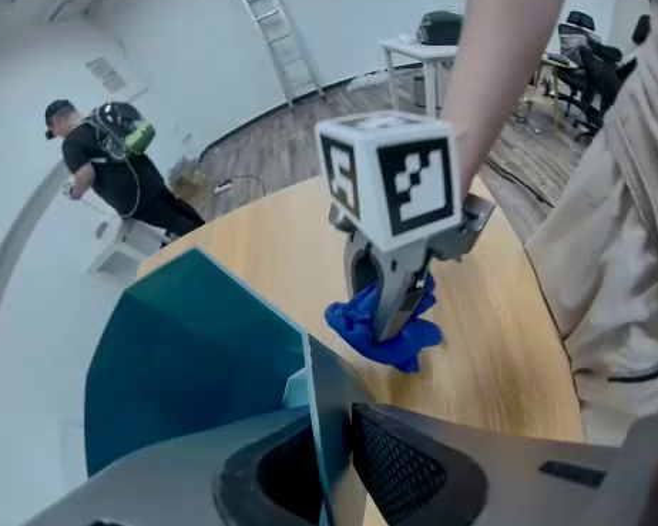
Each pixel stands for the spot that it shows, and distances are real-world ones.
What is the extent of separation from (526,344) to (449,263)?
20.1 centimetres

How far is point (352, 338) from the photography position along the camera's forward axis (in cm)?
19.7

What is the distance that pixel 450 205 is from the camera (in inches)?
4.98

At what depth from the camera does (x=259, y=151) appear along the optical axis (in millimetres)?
2670

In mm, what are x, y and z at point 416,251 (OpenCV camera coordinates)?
(63, -9, 150)

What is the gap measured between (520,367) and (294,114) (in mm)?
3744

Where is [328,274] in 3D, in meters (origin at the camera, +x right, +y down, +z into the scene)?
(-0.002, 0.023, 0.451)

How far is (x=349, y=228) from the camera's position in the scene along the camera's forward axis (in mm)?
185

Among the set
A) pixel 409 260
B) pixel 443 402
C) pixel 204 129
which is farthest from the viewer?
pixel 204 129

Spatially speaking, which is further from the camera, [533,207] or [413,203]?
[533,207]

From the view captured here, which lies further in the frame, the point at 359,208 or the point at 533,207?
the point at 533,207

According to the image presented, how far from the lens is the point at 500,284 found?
0.325 m

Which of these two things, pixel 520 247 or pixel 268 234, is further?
pixel 268 234

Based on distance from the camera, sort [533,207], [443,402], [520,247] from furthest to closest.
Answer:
[533,207]
[520,247]
[443,402]

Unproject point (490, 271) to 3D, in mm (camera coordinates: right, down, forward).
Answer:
(300, 7, 343)

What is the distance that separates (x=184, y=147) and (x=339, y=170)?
414.8 cm

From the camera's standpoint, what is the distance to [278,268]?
0.502 meters

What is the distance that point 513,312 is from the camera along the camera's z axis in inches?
11.56

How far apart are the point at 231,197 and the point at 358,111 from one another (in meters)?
1.816

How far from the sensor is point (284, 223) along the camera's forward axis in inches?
22.63

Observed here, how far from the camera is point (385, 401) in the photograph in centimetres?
29.1

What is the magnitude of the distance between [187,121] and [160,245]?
2.272m

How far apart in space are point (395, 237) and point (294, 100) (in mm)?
4240
